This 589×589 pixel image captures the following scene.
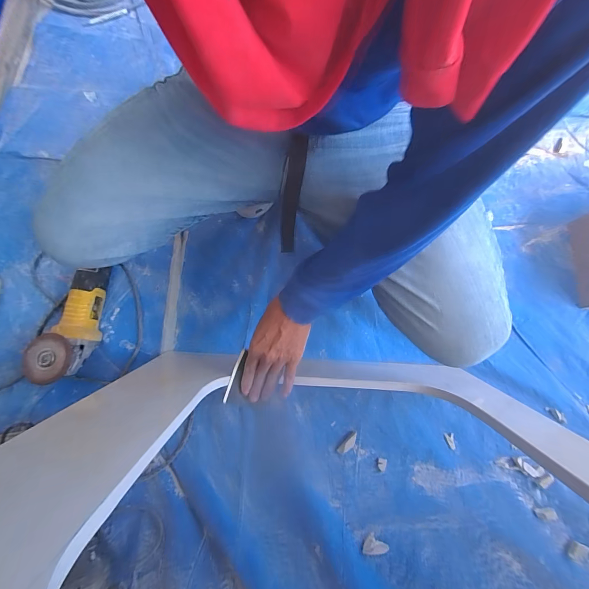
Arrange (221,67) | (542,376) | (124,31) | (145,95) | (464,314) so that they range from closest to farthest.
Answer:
(221,67) < (464,314) < (145,95) < (542,376) < (124,31)

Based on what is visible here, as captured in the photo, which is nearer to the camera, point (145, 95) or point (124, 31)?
point (145, 95)

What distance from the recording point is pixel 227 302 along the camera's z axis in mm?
674

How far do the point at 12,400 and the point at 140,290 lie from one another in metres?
0.327

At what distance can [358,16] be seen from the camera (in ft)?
0.647

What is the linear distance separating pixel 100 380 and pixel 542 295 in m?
0.951

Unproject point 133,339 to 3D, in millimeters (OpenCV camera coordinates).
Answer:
(-335, 94, 650)

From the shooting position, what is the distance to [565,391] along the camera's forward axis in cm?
63.2

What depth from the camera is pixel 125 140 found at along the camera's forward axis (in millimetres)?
425

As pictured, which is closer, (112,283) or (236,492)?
(236,492)

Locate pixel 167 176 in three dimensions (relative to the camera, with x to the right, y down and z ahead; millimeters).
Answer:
(-176, -163, 432)

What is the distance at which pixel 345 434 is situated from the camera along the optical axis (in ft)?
2.040

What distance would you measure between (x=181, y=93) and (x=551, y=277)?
0.816 m

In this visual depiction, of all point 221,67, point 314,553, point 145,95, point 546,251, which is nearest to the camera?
point 221,67

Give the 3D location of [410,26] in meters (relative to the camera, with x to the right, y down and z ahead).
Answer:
(0.068, -0.155, 0.181)

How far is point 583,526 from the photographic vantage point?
0.599 m

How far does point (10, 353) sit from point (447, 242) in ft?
2.727

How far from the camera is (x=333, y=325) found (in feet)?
2.154

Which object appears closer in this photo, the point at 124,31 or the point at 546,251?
the point at 546,251

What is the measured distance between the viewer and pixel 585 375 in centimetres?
63.7

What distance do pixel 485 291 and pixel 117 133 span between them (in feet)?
1.722

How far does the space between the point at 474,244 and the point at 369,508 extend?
521mm

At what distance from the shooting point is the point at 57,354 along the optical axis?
55.0cm
